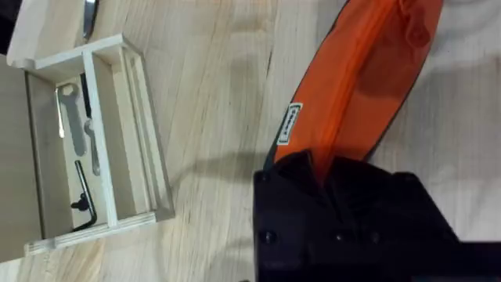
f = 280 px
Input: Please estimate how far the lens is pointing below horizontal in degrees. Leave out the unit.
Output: 78
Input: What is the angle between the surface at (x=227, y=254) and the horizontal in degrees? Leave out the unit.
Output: 0
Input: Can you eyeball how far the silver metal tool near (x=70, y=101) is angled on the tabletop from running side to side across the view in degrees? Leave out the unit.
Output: 72
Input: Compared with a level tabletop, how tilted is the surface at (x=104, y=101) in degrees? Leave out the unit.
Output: 88
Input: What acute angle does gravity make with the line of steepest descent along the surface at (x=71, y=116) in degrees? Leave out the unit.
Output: 87
